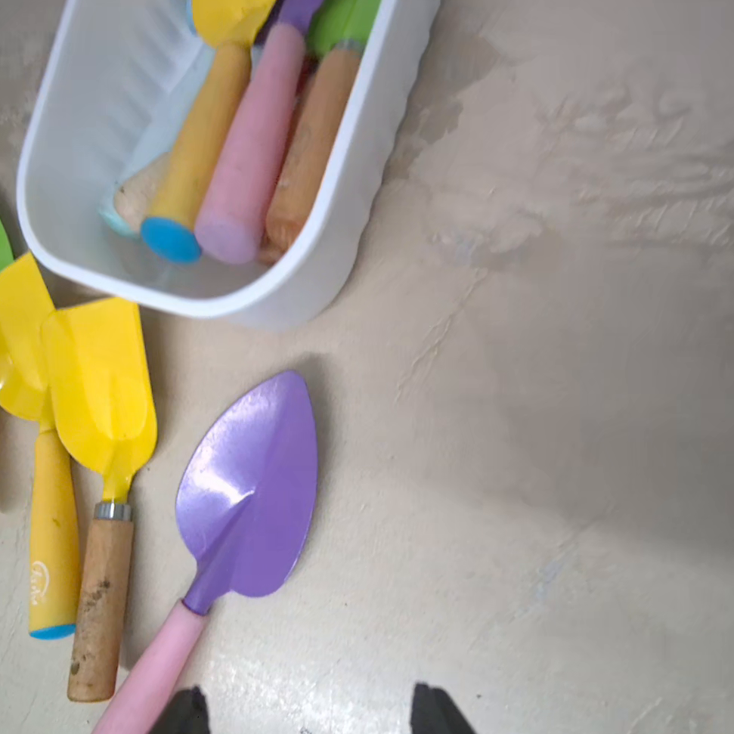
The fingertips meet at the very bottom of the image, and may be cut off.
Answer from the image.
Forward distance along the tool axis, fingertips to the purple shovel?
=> 14.7 cm.
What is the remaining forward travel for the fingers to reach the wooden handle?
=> 12.8 cm forward.
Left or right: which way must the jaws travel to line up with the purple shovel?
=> For the purple shovel, it's left.
